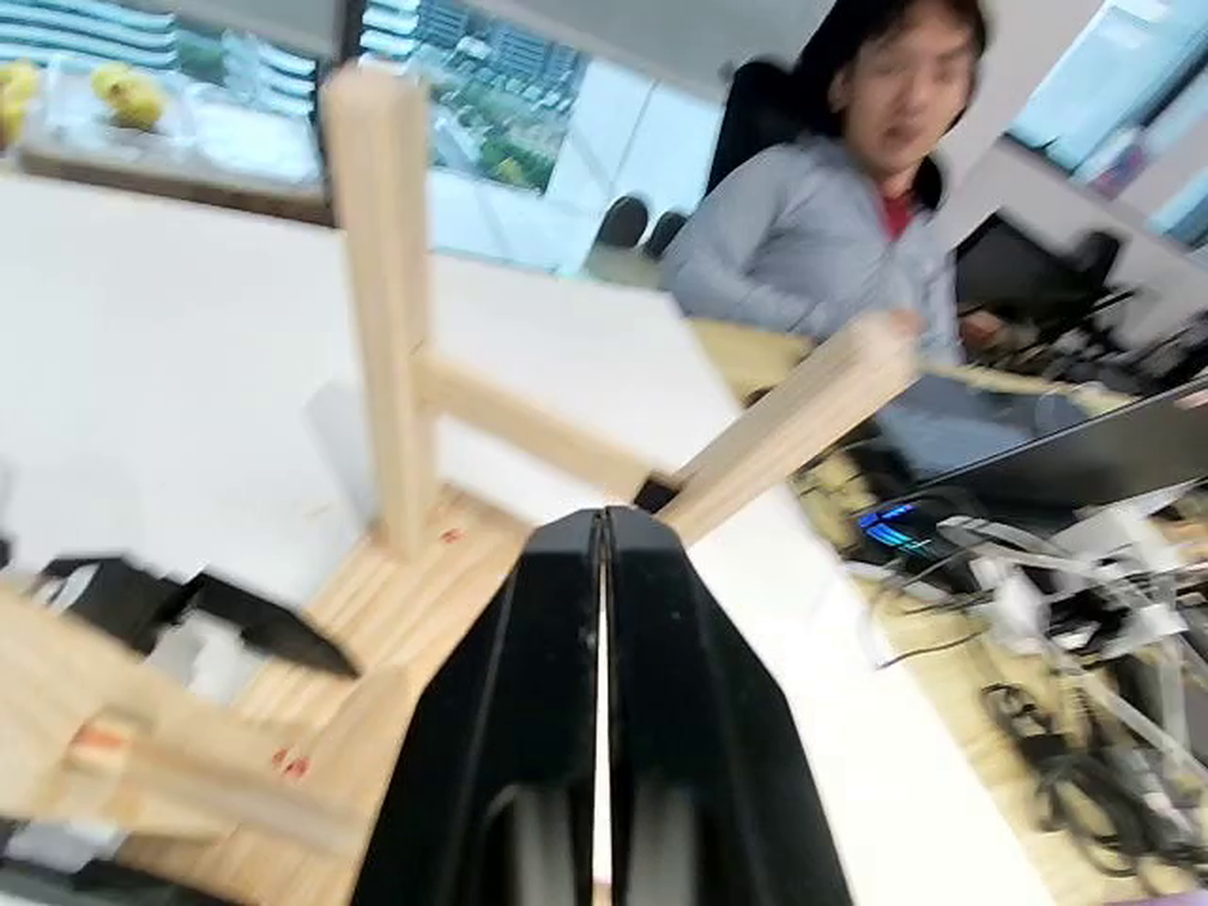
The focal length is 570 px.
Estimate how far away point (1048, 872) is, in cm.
37.9
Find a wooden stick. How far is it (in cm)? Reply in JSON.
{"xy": [861, 369], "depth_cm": 17.9}
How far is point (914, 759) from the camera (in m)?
0.40
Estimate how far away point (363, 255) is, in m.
0.20
